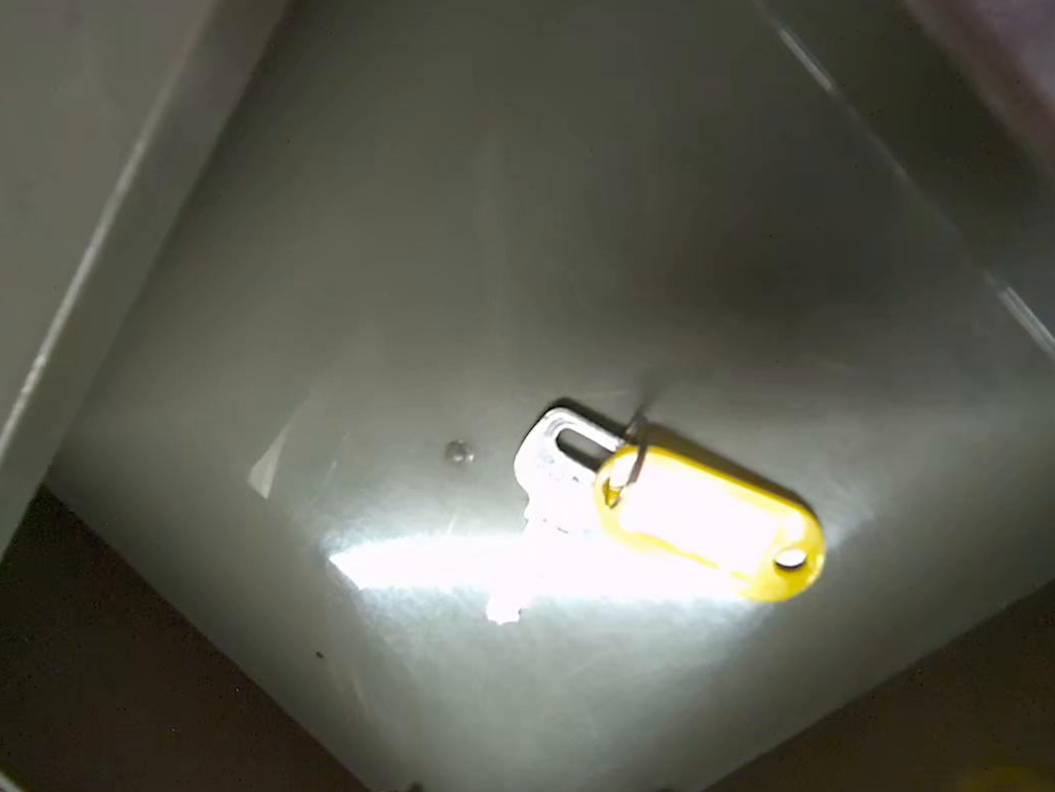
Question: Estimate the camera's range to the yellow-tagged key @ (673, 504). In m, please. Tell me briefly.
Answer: The estimated depth of the yellow-tagged key @ (673, 504) from the camera is 0.141 m.

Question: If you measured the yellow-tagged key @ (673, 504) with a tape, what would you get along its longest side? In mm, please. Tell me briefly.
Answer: The estimate for the length of the yellow-tagged key @ (673, 504) is 50 mm.

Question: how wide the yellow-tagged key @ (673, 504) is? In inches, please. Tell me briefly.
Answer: Side to side, the width of the yellow-tagged key @ (673, 504) is about 0.7 in.

